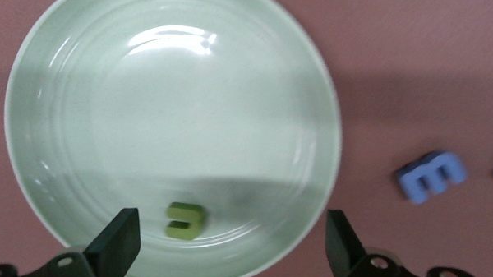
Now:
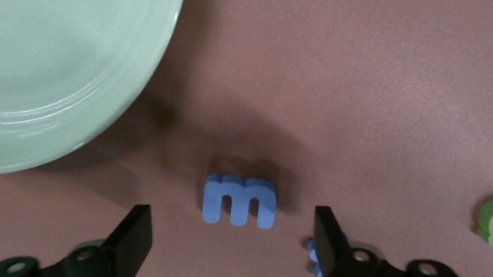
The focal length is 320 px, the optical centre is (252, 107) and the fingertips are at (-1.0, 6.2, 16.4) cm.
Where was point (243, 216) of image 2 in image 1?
[441, 183]
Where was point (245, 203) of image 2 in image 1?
[436, 173]
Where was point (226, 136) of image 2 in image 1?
[390, 141]
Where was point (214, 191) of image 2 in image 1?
[408, 181]
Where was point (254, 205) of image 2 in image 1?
[443, 171]
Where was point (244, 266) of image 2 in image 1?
[466, 217]
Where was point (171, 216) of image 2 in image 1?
[389, 217]
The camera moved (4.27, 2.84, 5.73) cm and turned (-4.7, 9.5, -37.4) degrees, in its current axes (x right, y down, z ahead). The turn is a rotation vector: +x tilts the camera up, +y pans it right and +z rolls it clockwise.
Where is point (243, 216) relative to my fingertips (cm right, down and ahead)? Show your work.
Match in image 1: (441, 183)
Lens distortion: small
Corrected for the turn = (441, 183) rotated by (4.7, -9.5, 37.4) degrees = (307, 228)
Shift in x = 307 - 243 = 64 px
Pixels from centre = 307 - 252 = 55 px
Depth = (focal length * move right - pixels from centre * move ahead) / shift = (320 * 4.27 - 55 * 5.73) / 64 = (1366.4 - 315.15) / 64 = 1051.25 / 64 = 16.4 cm
Right of the camera = (x - centre x) * depth / focal length = (243 - 252) * 16.4 / 320 = -0.5 cm
Down from the camera = (y - centre y) * depth / focal length = (216 - 107) * 16.4 / 320 = 5.6 cm
Offset = (right, down, depth) - fingertips = (-0.5, 5.6, 16.4) - (-1.0, 6.2, 16.4) = (0.5, -0.6, 0.0) cm
Would closing now pinch that exact spot? yes
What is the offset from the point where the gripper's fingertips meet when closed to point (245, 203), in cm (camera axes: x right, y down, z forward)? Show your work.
Match in image 1: (436, 173)
Lens distortion: small
Corrected for the turn = (436, 173) rotated by (4.7, -9.5, 37.4) degrees = (309, 218)
Shift in x = 309 - 245 = 64 px
Pixels from centre = 309 - 252 = 57 px
Depth = (focal length * move right - pixels from centre * move ahead) / shift = (320 * 4.27 - 57 * 5.73) / 64 = (1366.4 - 326.61) / 64 = 1039.79 / 64 = 16.2 cm
Right of the camera = (x - centre x) * depth / focal length = (245 - 252) * 16.2 / 320 = -0.4 cm
Down from the camera = (y - centre y) * depth / focal length = (203 - 107) * 16.2 / 320 = 4.9 cm
Offset = (right, down, depth) - fingertips = (-0.4, 4.9, 16.2) - (-1.0, 6.2, 16.4) = (0.6, -1.3, -0.2) cm
Would closing now pinch that exact spot? maybe
